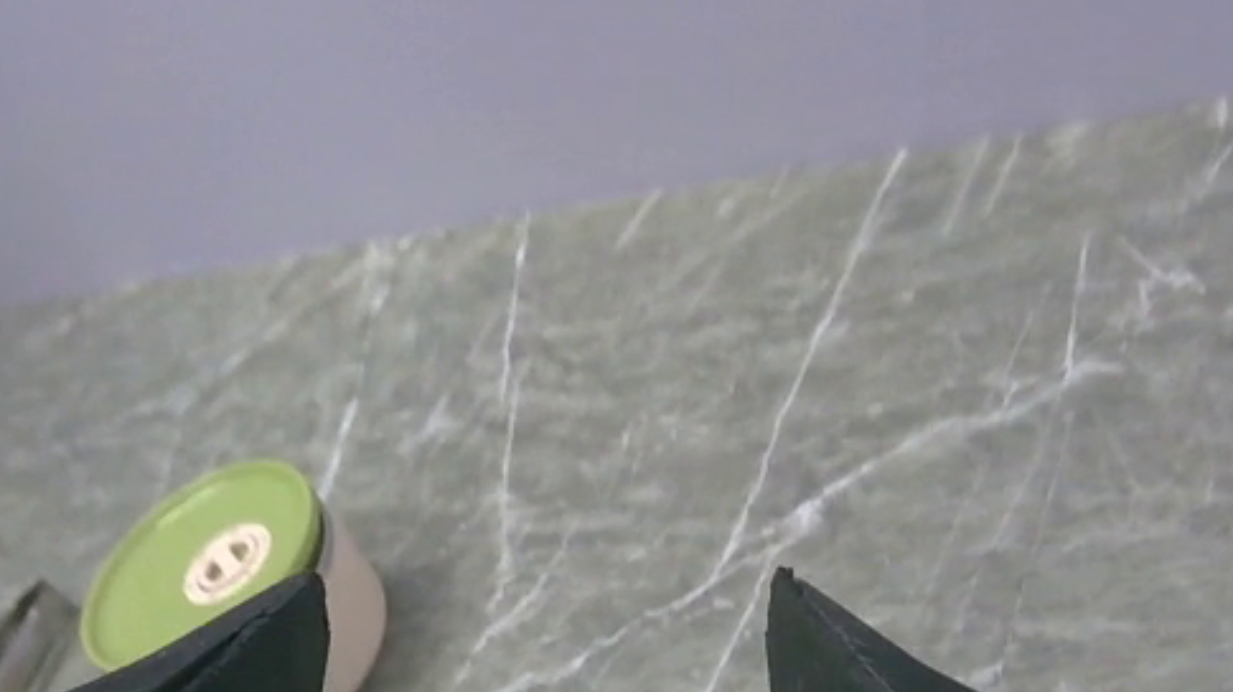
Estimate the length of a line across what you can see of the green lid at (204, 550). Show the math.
True span ≈ 11.6 cm
Edge pixels: (81, 615), (313, 493)
Apparent span = √((313 - 81)² + (615 - 493)²) = 262 px
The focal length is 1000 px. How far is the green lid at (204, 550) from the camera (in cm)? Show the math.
Depth = focal length · true span / apparent span = 1000 · 11.6 / 262 = 44.3 cm
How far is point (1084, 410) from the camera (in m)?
0.423
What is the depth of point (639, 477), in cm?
48.2
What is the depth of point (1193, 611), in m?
0.352
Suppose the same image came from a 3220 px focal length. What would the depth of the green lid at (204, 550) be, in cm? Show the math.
Depth = focal length · true span / apparent span = 3220 · 11.6 / 262 = 142.6 cm
